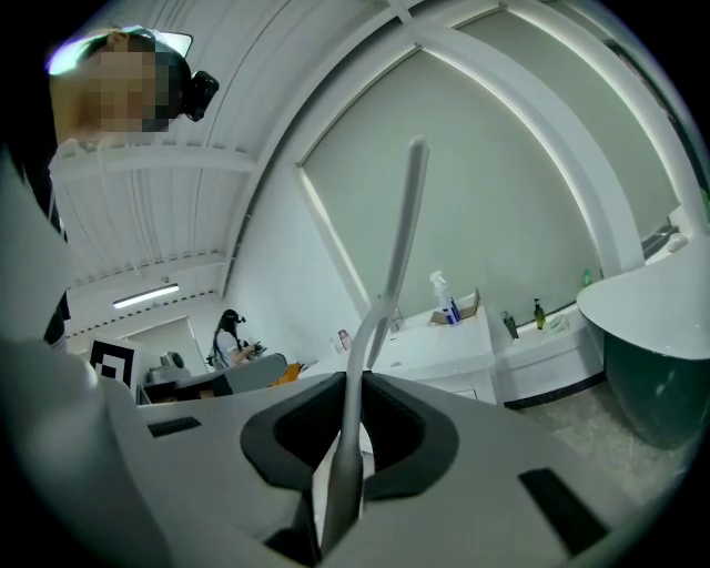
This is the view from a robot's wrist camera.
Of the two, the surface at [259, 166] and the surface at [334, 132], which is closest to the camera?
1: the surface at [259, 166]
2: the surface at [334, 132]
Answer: 2
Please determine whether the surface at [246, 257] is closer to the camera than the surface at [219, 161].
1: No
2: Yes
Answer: 1
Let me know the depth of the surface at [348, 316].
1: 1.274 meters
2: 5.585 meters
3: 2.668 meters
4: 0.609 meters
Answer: 1
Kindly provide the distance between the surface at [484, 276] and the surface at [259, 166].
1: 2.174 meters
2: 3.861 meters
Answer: 1
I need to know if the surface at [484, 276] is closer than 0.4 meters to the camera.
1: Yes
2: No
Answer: 2
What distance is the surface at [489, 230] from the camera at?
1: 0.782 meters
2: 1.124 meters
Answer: 1
